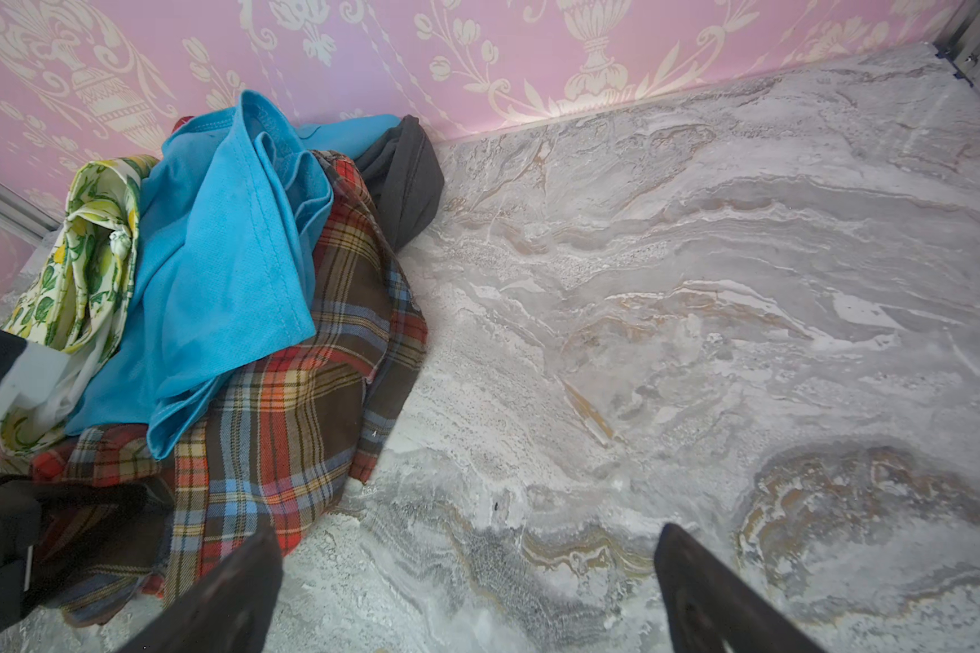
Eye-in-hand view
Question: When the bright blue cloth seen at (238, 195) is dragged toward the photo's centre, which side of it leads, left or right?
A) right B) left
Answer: A

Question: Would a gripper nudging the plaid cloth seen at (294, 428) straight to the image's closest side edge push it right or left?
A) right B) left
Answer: B

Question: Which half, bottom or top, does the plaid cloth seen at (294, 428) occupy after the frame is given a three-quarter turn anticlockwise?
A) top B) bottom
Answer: A

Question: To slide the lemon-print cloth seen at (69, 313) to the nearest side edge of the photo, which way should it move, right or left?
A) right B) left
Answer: B

